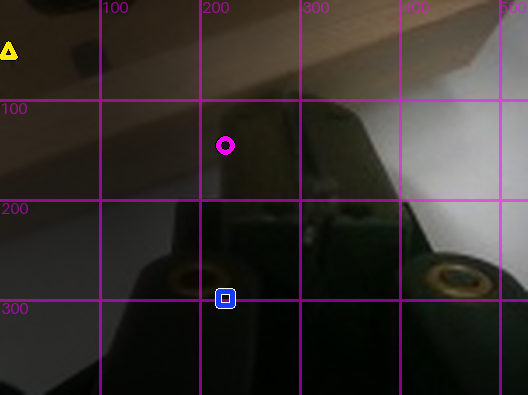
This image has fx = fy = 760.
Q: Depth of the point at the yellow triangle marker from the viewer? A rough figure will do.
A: 10cm
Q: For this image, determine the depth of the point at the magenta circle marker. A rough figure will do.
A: 8cm
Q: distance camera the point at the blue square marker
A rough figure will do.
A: 7cm
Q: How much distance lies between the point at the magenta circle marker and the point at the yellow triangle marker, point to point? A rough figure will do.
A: 3cm
